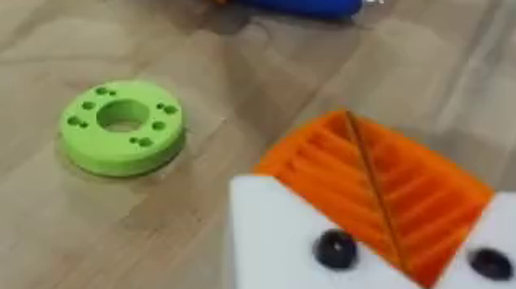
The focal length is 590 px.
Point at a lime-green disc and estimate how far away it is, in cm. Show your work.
Location: (121, 126)
Edge pixels: (59, 128), (183, 128)
Size in pixels = 183 - 59 = 124 px
Physical size: about 8.7 cm
Distance = focal length * physical size / size in pixels = 590 * 8.7 / 124 = 41.4 cm
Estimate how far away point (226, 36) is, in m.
0.55
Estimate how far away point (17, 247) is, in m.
0.36
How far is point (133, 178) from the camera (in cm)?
40.4
